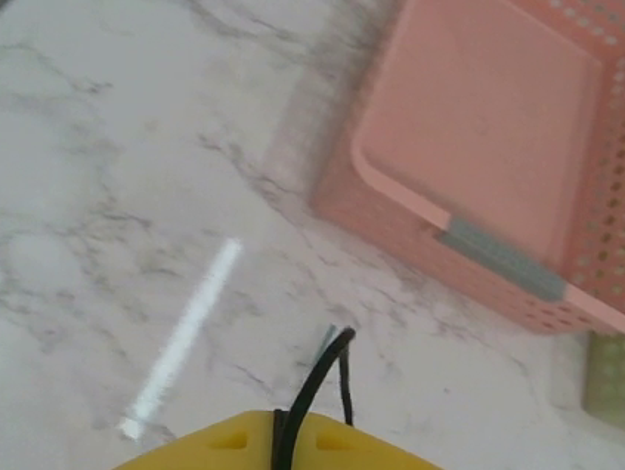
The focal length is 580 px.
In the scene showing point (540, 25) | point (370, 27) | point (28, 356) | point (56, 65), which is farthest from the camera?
point (540, 25)

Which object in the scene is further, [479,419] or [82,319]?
[479,419]

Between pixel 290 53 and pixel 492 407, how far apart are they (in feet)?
0.91

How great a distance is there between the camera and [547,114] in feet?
1.57

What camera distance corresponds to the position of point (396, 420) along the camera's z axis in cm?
35.3

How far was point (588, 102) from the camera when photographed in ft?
1.63

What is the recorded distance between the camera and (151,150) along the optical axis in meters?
0.35

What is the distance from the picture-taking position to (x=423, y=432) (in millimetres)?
357

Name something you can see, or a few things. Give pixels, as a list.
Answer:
- black cable (306, 393)

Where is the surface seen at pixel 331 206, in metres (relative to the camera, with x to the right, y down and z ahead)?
(0.011, -0.017, 0.353)

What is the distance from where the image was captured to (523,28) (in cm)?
49.8

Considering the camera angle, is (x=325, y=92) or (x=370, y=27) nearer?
(x=325, y=92)

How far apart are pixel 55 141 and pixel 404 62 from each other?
10.02 inches

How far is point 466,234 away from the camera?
1.016ft

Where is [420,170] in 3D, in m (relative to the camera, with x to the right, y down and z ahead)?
(0.075, -0.045, 0.415)

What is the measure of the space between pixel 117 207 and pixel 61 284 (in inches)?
2.17

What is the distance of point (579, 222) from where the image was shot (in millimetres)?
442

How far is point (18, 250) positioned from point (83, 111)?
94 mm
